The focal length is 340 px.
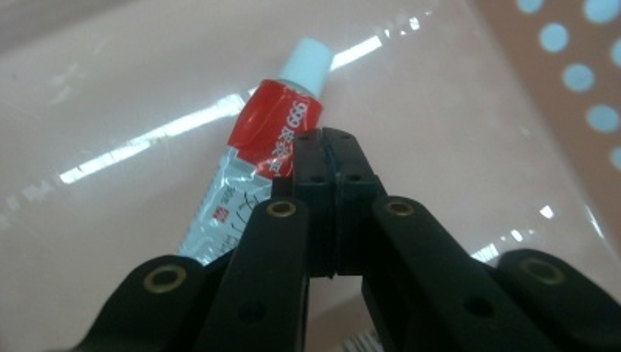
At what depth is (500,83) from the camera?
5.03 inches

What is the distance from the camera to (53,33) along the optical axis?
0.112 metres

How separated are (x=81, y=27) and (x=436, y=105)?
0.127 meters

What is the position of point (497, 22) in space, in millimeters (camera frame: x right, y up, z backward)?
(68, 56, -124)

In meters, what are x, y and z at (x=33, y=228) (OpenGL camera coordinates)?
(-0.087, -0.016, -0.104)

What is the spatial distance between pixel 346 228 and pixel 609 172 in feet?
0.321

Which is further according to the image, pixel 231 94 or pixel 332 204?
pixel 231 94

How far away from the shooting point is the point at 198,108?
0.375ft

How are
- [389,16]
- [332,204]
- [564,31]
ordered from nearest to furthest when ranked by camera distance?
1. [332,204]
2. [564,31]
3. [389,16]

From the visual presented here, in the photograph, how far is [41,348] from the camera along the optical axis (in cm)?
9.8

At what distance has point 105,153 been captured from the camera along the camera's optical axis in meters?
0.109

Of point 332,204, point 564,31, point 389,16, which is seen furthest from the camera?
point 389,16

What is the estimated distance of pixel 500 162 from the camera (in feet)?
0.407

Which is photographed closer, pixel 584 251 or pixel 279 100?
pixel 279 100

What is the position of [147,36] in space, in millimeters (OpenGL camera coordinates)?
(-56, 48, -115)

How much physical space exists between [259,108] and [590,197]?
0.121 meters

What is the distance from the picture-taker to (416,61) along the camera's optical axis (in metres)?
0.125

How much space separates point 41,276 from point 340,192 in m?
0.097

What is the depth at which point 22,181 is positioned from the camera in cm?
10.5

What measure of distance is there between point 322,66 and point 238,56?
32 millimetres

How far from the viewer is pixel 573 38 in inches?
4.10

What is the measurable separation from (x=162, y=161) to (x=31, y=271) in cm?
5.2

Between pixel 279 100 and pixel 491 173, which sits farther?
pixel 491 173
